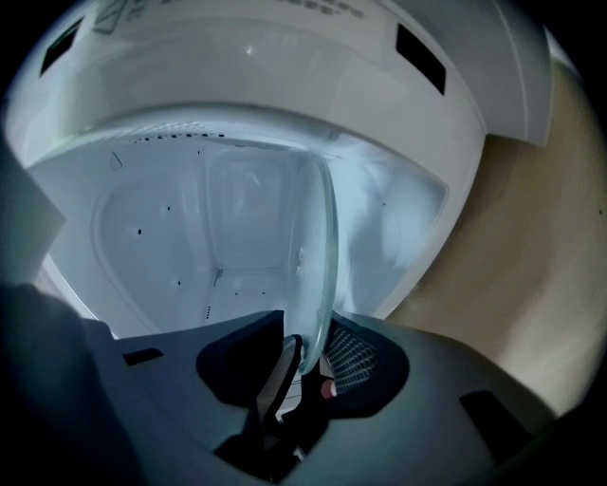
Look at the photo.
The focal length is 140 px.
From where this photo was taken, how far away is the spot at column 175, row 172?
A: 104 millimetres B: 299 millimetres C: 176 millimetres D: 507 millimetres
C
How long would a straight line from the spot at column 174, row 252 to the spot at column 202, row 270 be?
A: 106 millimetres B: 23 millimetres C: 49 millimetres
A
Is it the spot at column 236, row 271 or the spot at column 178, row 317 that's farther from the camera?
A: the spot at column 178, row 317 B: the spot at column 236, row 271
B
